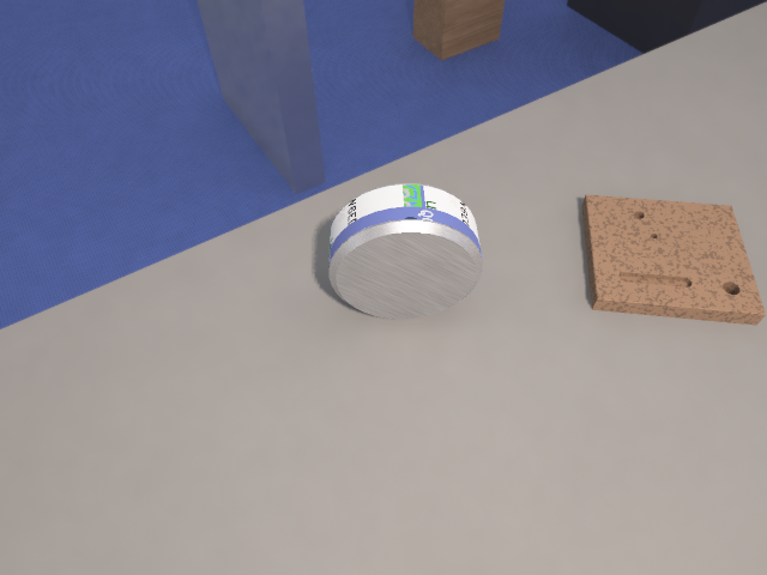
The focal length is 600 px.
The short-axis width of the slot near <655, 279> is 8 mm.
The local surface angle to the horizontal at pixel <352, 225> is 41°.
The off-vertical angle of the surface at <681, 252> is 90°.
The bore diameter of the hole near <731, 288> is 10 mm.
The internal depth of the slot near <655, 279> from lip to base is 4 mm.
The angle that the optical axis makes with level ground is 53°.
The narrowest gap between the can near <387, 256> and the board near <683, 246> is 77 mm.
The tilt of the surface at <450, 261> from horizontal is 90°.
